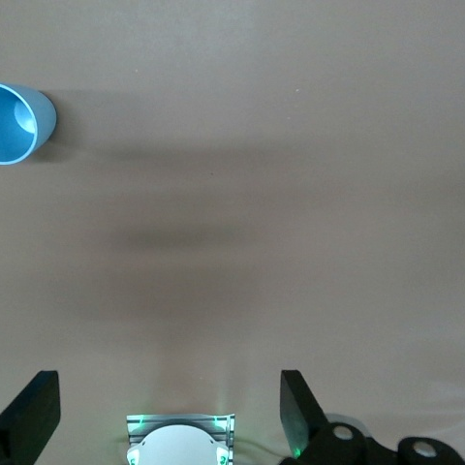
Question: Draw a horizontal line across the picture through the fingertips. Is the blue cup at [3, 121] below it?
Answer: No.

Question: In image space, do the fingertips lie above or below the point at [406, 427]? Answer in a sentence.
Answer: In the photo, the fingertips are above the point at [406, 427].

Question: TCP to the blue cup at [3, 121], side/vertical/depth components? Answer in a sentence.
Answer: Reaching the blue cup at [3, 121] means the fingers travel 8.4 inches to the left, 6.8 inches up and 11.3 inches forward.

